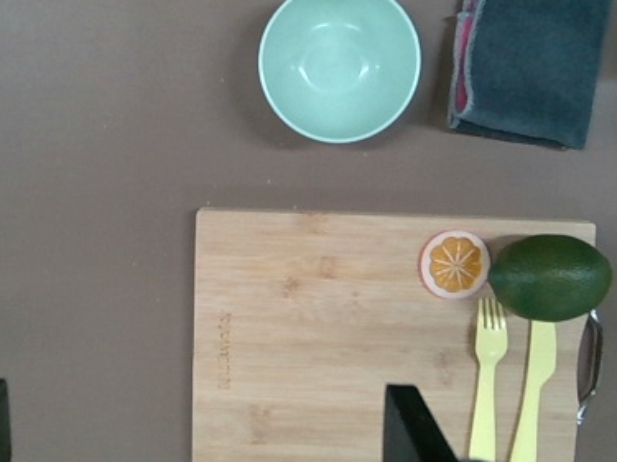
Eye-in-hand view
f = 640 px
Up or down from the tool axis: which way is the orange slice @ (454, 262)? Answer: down
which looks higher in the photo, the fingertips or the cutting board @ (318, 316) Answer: the cutting board @ (318, 316)
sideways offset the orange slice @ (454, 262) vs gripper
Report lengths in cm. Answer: 18.6 centimeters right
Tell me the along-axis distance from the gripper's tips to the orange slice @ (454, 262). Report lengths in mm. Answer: 350 millimeters
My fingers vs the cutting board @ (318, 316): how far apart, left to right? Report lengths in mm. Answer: 76 millimeters right
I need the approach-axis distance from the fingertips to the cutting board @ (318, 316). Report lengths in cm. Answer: 35.9 centimeters
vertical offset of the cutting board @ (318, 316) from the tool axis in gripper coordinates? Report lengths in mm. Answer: 108 millimeters down
